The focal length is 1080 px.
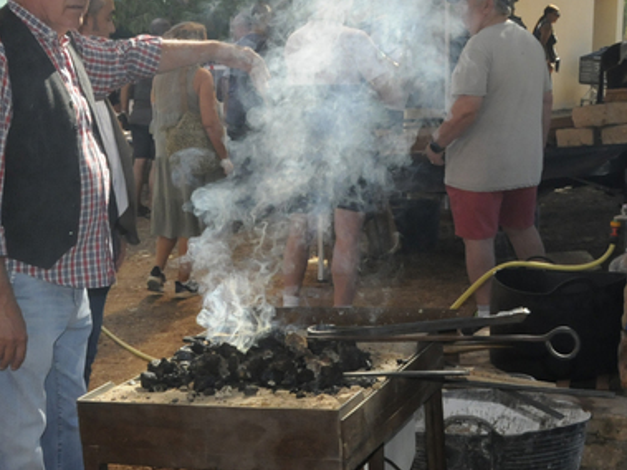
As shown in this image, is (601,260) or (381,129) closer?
(601,260)

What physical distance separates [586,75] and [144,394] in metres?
16.3

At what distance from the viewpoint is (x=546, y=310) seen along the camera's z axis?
543 centimetres

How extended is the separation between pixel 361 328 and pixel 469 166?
2931 mm

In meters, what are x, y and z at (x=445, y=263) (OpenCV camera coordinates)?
(1.08, 0.23, 8.99)

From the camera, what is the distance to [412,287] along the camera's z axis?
26.7 feet

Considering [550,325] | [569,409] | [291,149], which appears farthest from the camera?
[291,149]

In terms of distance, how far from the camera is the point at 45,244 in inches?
127

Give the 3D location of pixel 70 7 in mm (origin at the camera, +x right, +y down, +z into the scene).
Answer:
(-769, -719, 3371)

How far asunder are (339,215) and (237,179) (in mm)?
1509

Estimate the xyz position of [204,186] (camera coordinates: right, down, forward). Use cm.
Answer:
(-78, -35, 767)

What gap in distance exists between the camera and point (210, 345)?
11.0 feet

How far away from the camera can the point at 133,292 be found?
848 cm

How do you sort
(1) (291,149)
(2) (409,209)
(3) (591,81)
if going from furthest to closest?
1. (3) (591,81)
2. (2) (409,209)
3. (1) (291,149)

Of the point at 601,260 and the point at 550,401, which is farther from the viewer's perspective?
the point at 601,260

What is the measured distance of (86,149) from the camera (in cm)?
335

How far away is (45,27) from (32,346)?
100 centimetres

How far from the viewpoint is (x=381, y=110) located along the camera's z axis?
299 inches

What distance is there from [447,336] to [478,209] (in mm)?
2980

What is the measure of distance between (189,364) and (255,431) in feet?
1.55

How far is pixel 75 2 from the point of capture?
3388 mm

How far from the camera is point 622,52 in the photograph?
1171cm

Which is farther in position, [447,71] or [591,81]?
[591,81]
